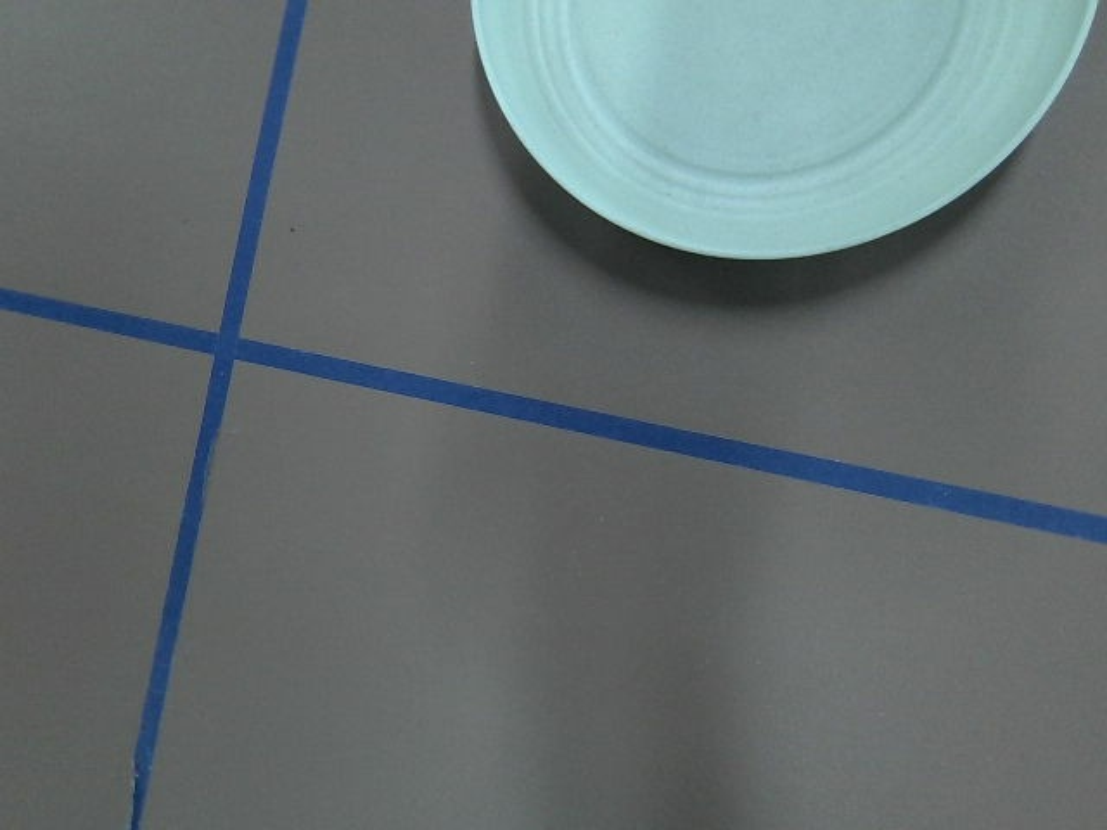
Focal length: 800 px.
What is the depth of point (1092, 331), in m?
0.303
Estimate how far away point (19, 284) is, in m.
0.387
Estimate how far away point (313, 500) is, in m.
0.359
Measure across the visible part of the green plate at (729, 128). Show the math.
Actual size ≈ 18.5 cm
Edges: (514, 128), (1031, 128)
Size in pixels = 1031 − 514 = 517 px
